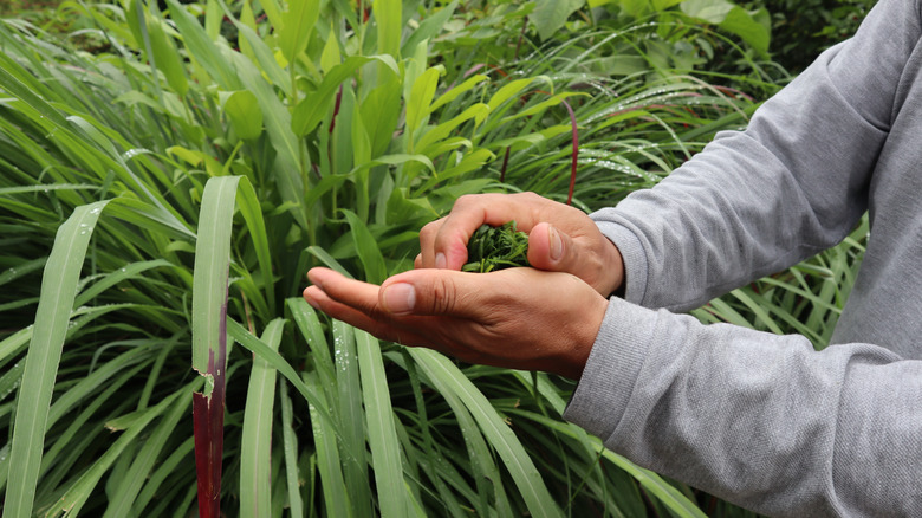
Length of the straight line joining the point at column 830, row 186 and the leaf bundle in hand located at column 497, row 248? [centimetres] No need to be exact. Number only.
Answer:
32
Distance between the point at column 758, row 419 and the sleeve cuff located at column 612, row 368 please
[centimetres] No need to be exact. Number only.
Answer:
9
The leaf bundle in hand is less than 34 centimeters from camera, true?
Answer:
no
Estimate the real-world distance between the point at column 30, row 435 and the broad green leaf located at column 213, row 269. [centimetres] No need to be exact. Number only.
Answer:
14
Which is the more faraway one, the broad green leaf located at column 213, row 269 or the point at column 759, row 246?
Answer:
point at column 759, row 246
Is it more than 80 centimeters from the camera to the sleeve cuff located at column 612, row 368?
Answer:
no
